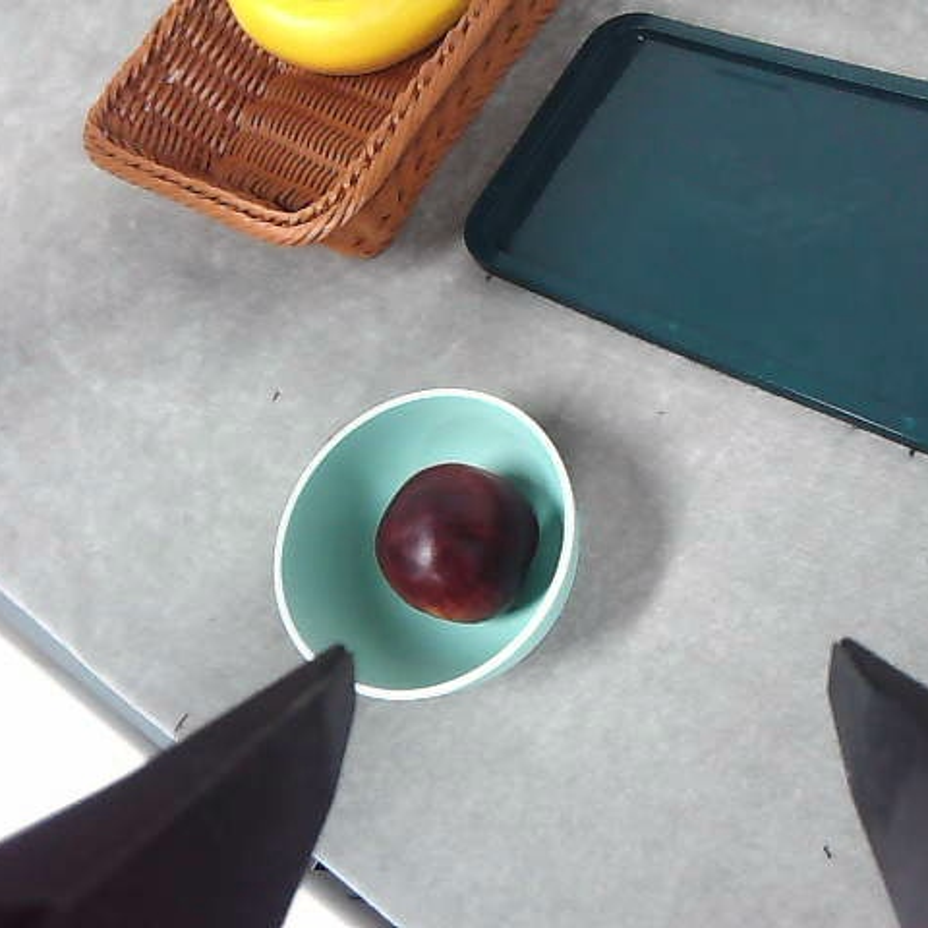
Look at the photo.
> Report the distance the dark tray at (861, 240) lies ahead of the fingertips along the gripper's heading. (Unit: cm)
Approx. 28.5 centimeters.
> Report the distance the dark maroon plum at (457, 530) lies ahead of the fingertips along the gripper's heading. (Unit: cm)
Approx. 18.7 centimeters.
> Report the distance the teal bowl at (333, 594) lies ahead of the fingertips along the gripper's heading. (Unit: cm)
Approx. 20.5 centimeters.
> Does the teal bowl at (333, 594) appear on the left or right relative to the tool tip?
Left.
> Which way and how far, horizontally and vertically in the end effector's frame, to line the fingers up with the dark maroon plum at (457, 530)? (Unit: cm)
5.0 centimeters to the left / 6.8 centimeters down.
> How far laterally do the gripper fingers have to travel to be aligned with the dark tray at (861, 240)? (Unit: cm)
11.7 centimeters to the right.
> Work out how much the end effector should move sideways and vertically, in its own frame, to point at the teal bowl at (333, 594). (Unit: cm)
10.5 centimeters to the left / 10.6 centimeters down.
